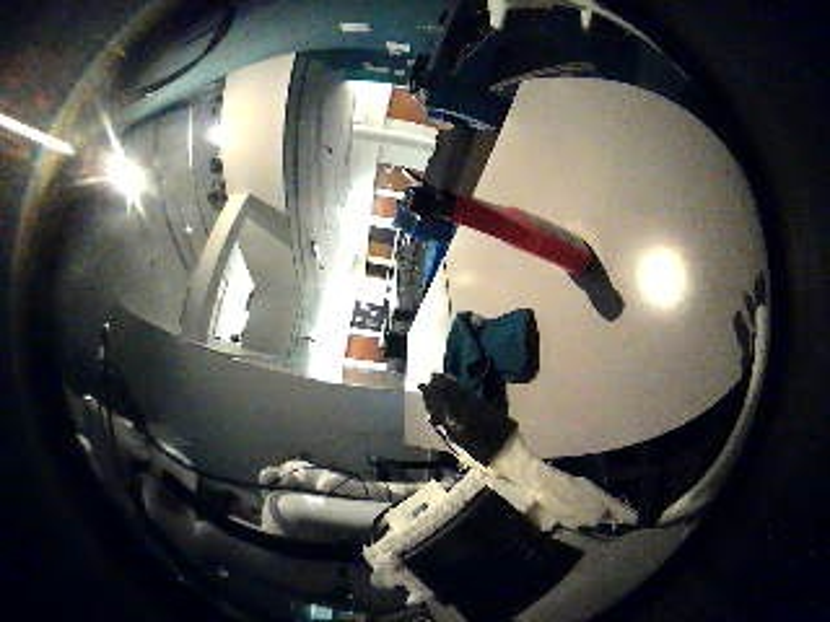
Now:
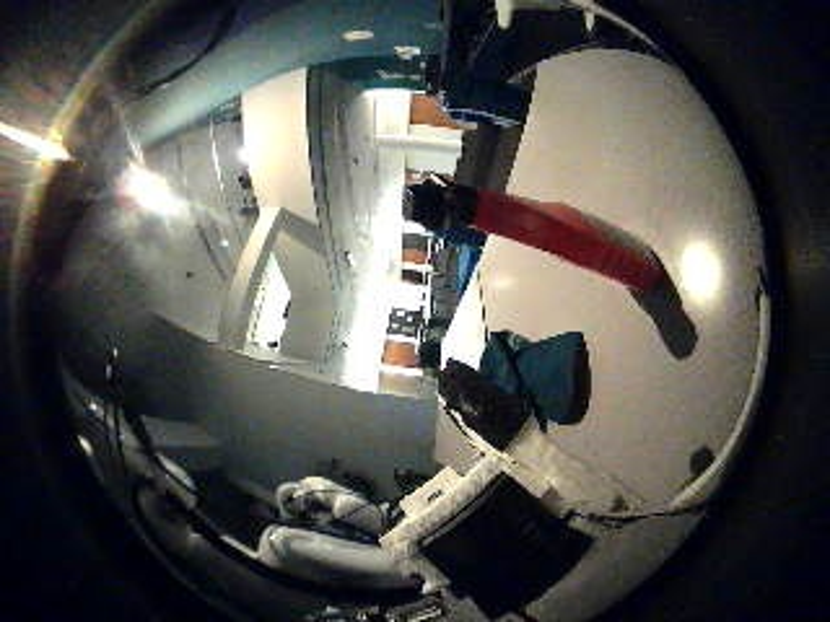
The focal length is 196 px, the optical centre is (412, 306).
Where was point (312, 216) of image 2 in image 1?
[280, 204]
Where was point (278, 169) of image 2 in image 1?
[251, 155]
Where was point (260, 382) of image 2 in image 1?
[222, 376]
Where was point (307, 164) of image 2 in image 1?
[281, 151]
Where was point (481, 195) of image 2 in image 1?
[455, 196]
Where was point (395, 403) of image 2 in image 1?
[360, 395]
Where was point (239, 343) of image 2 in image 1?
[201, 335]
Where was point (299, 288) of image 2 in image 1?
[263, 280]
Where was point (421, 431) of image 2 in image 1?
[388, 421]
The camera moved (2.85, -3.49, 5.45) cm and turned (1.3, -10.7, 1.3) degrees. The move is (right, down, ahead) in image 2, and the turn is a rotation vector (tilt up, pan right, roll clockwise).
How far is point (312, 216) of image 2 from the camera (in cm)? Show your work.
In image 1: (280, 204)
Lens distortion: too large to triangulate
Depth ≈ 291.8 cm
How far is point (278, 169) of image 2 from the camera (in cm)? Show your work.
In image 1: (251, 155)
Lens distortion: too large to triangulate
Depth ≈ 228.5 cm
